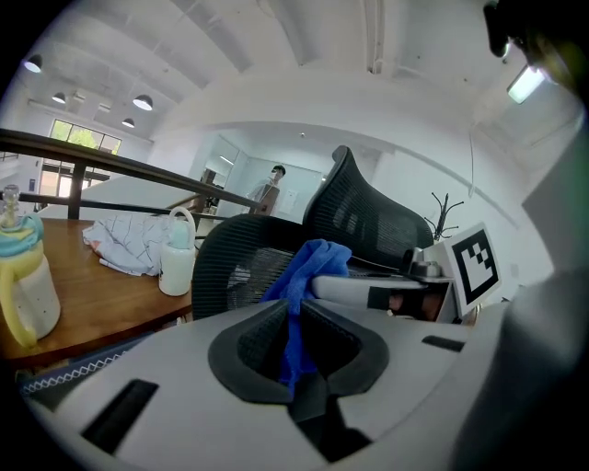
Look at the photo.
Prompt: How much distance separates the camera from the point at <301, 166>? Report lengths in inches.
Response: 139.6 inches.

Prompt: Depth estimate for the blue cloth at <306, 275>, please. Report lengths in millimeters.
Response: 133 millimeters.

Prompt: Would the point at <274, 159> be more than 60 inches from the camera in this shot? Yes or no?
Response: Yes.

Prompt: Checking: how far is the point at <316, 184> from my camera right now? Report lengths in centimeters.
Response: 346.5 centimeters.

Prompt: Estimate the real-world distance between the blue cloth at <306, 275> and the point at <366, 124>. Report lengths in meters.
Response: 1.894 meters.

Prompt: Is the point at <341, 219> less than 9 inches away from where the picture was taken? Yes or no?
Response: Yes.

